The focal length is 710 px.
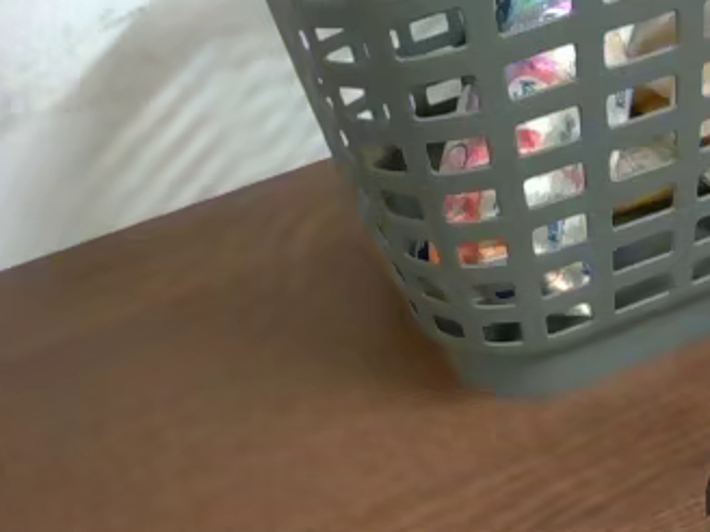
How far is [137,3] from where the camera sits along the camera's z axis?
1.759ft

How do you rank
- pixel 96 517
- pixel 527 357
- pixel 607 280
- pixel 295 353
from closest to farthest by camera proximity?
pixel 607 280 → pixel 527 357 → pixel 96 517 → pixel 295 353

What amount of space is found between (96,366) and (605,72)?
0.360 metres

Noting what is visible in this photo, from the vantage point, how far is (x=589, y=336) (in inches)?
12.26

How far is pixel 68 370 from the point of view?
0.463 metres

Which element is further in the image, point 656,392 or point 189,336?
point 189,336

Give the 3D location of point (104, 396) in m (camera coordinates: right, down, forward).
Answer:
(-0.150, 0.078, 0.428)

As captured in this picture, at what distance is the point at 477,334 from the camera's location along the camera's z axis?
1.009 ft

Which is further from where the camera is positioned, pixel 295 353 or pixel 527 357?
pixel 295 353

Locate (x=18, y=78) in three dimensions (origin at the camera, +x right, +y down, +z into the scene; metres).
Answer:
(-0.264, -0.147, 0.544)

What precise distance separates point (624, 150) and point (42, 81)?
0.463m

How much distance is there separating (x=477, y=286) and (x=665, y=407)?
10.4cm

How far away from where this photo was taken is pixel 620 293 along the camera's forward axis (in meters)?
0.308

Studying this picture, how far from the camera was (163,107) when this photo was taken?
581 mm

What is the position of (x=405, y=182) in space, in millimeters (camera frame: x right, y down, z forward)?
(19, -31, 262)

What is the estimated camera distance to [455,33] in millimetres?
223

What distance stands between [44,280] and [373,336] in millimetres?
320

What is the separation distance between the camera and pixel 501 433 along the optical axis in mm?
326

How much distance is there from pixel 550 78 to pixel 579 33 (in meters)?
0.018

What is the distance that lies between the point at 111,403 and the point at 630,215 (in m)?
0.307

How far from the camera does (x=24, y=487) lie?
1.247 feet

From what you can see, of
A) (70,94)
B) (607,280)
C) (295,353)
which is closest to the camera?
(607,280)

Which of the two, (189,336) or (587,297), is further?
(189,336)
